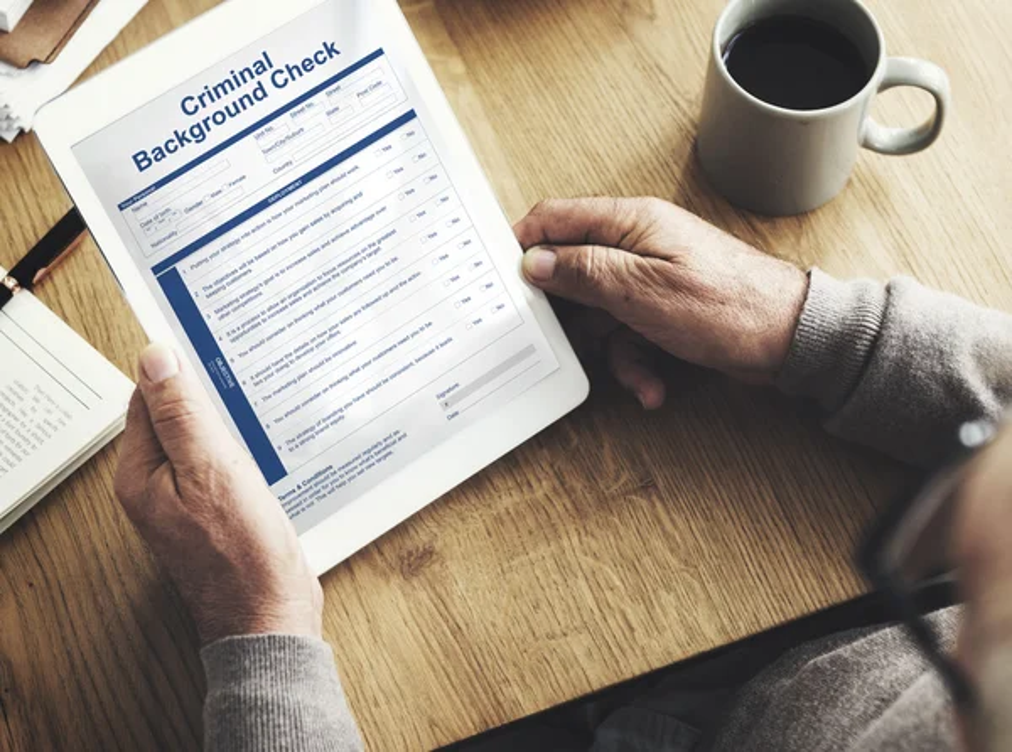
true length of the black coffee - 7.0 cm
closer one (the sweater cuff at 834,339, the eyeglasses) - the eyeglasses
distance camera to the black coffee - 71.3 cm
